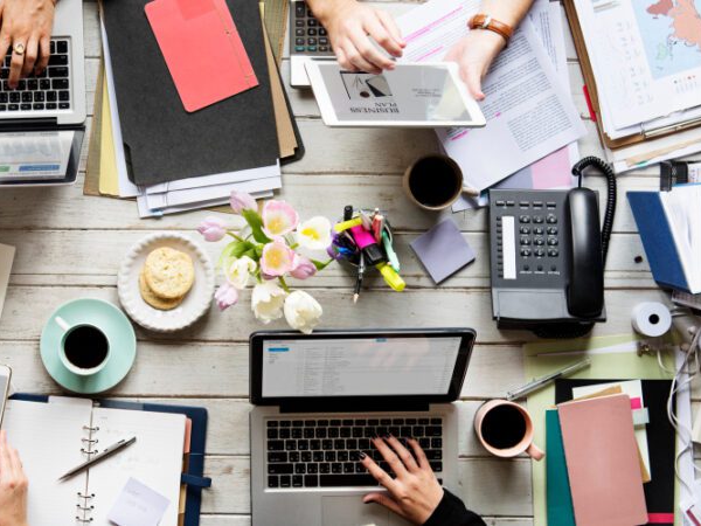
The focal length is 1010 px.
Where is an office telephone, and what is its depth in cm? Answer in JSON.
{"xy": [549, 257], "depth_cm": 147.1}
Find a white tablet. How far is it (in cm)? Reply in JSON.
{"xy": [393, 95], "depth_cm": 139.6}
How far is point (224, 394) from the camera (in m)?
1.496
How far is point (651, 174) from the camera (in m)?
1.525
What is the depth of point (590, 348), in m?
1.515
